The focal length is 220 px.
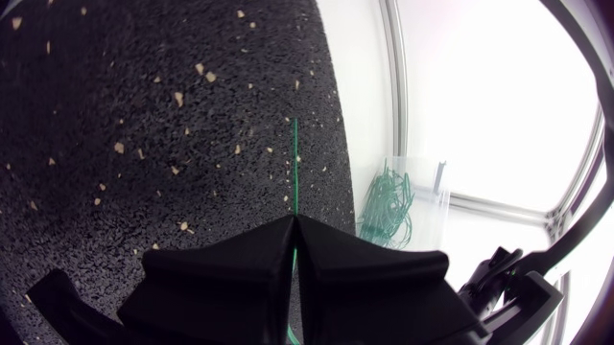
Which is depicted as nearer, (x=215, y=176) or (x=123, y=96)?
(x=123, y=96)

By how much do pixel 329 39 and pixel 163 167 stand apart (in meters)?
0.217

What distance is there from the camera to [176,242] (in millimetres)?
104

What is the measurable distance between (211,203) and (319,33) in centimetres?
17.8

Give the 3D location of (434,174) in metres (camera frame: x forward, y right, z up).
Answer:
(0.412, 0.298, -0.029)

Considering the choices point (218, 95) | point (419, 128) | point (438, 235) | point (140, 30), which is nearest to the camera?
point (140, 30)

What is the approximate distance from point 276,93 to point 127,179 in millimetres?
115

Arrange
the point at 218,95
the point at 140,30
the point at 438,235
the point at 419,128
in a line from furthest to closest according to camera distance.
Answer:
the point at 419,128 → the point at 438,235 → the point at 218,95 → the point at 140,30

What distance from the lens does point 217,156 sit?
12.2cm

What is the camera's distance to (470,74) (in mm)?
395

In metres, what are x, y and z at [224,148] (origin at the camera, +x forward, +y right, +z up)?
(0.125, -0.044, 0.008)

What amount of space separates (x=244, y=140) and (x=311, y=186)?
10.3 cm

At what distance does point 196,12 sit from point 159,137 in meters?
0.070

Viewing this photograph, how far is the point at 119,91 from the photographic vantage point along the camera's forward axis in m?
0.068

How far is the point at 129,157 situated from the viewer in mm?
78

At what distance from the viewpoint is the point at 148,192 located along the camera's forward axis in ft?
0.290

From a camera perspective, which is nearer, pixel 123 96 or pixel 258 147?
pixel 123 96

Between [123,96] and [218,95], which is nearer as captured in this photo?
[123,96]

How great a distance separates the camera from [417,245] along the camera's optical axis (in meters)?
0.304

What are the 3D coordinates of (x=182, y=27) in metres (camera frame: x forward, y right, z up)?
(0.085, -0.060, 0.070)

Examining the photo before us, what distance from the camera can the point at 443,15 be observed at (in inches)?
13.64

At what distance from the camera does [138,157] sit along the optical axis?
0.082m

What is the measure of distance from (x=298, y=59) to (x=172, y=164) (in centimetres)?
12.8
